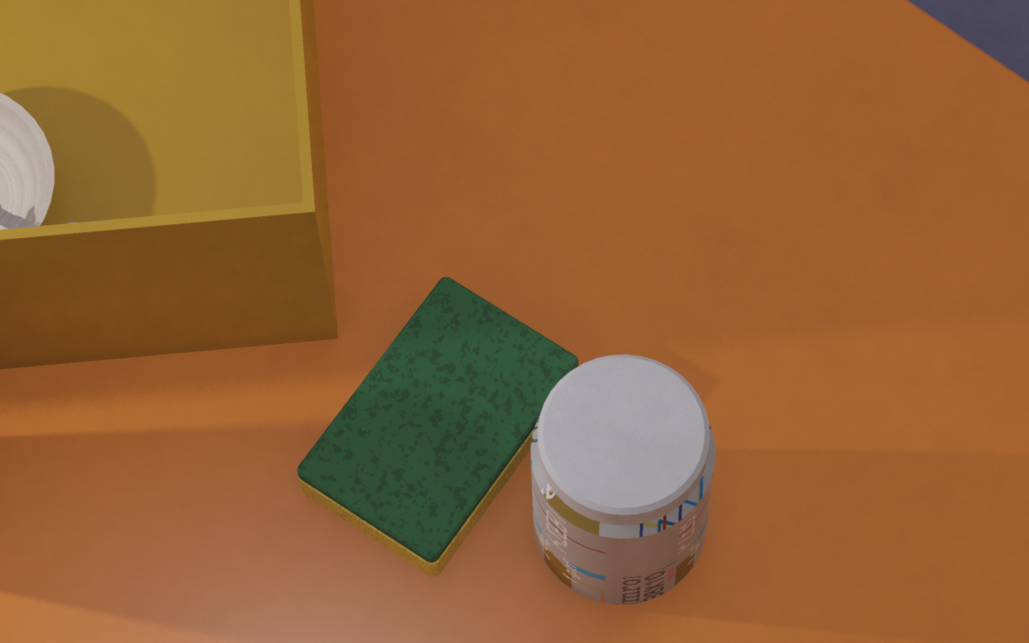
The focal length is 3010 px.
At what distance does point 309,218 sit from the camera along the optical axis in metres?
1.13

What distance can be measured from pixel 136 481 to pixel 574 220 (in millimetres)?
211

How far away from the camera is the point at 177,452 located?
3.983ft

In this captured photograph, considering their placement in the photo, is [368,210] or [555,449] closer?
[555,449]

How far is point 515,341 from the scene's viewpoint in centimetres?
120.4

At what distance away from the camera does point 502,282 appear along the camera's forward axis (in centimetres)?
124.1

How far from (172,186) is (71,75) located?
70mm

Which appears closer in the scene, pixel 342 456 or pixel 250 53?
pixel 342 456

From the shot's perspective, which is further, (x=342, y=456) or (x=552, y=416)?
(x=342, y=456)

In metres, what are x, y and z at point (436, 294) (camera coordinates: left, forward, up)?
(0.031, 1.213, 0.011)

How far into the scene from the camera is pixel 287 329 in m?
1.22

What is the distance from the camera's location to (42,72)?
128.1 cm

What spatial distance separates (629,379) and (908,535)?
0.507 ft

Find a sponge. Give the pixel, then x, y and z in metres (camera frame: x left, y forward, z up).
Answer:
(436,426), at (0.031, 1.190, -0.042)

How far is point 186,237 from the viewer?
1.13 metres

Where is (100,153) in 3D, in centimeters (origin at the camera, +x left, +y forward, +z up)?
(17.4, 126.5, 7.1)

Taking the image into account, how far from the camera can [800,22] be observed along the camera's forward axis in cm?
128.8

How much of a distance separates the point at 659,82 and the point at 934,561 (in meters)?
0.24
